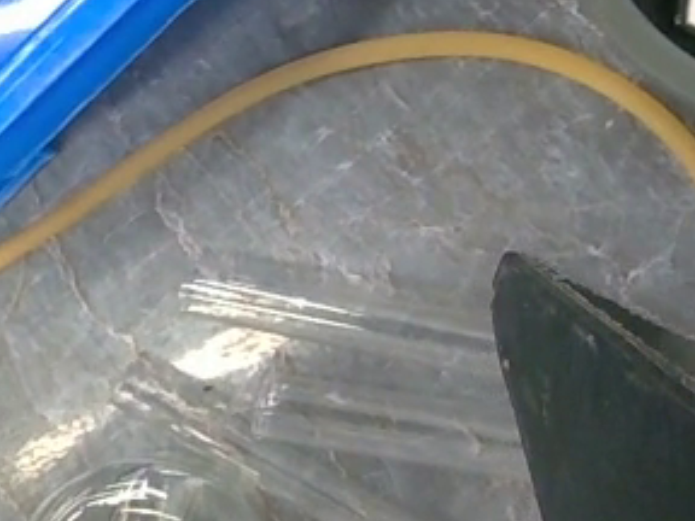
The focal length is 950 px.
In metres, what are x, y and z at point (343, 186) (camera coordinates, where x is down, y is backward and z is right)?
(-0.023, -0.294, -0.001)

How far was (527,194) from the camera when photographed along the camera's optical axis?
0.290 meters

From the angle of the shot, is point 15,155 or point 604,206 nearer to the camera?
point 15,155

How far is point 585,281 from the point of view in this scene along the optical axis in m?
0.293

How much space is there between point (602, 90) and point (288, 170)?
9.6 cm

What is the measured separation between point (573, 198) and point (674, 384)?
198 mm

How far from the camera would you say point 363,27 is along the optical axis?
0.286 metres

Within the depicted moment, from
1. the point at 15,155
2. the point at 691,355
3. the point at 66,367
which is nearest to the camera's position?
the point at 691,355

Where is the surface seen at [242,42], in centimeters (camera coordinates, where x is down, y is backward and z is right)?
(-6.8, -28.9, -3.3)

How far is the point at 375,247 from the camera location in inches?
11.66

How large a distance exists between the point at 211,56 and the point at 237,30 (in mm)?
12

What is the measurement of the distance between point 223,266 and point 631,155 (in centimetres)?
12.8

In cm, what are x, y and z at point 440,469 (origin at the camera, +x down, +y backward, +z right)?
(6.3, -30.5, 2.8)

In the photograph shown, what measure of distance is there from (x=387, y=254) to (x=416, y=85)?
0.172ft

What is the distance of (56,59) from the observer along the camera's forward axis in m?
0.212

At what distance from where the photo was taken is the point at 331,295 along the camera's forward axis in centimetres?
29.9

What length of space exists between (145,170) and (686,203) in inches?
6.42

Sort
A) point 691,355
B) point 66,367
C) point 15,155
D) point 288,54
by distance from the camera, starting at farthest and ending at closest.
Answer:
point 66,367 > point 288,54 > point 15,155 > point 691,355

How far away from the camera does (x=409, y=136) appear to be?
290 millimetres

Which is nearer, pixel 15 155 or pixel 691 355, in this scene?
pixel 691 355

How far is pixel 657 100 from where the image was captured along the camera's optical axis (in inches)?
11.03

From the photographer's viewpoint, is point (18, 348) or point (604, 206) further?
point (18, 348)

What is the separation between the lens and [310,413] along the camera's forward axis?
30.5cm
